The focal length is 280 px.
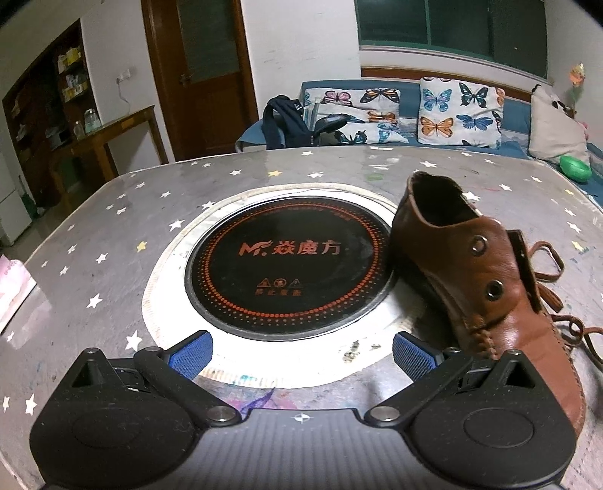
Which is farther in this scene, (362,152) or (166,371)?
(362,152)

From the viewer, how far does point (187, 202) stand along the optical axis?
42.6 cm

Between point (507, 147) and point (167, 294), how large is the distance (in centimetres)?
211.6

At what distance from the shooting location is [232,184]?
44.8cm

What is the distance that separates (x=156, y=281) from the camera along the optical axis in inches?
11.30

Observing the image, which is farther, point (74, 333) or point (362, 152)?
point (362, 152)

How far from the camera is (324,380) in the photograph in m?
0.185

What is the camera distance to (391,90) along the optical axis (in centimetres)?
148.0

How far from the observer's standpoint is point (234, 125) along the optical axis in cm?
220.3

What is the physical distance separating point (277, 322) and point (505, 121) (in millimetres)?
2136

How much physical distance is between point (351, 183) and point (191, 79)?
2.464 metres

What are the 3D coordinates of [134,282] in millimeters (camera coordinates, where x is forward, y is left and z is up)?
(287, 198, -20)

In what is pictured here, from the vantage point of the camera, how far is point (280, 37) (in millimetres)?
1493

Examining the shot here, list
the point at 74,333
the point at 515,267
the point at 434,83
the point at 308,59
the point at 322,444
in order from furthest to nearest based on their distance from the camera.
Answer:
1. the point at 308,59
2. the point at 434,83
3. the point at 74,333
4. the point at 515,267
5. the point at 322,444

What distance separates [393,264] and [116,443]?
269mm

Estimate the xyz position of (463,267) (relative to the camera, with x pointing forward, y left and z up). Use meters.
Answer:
(0.153, -0.099, -0.001)

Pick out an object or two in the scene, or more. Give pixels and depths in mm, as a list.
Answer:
- dark backpack (283, 124): 1191 mm
- round black induction cooktop (290, 267): 287 mm
- brown leather shoe (486, 286): 137 mm

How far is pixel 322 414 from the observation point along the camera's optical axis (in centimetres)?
6.3
